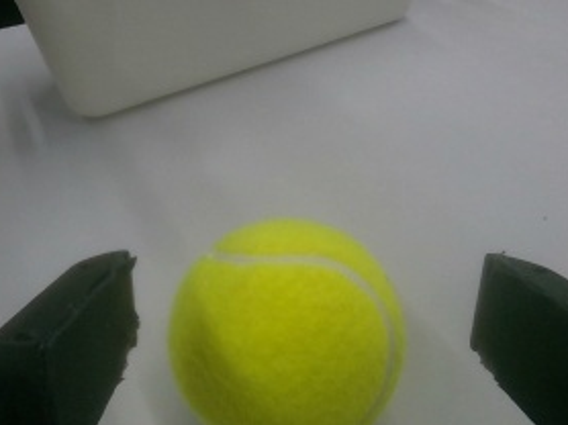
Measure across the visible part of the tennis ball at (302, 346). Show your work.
Actual size ≈ 6.0 cm
Edges: (181, 286), (391, 391)
Size in the image = √((391 − 181)² + (391 − 286)²) = 235 px
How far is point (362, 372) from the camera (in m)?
0.102
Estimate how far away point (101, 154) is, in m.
0.252
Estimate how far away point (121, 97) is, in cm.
26.6
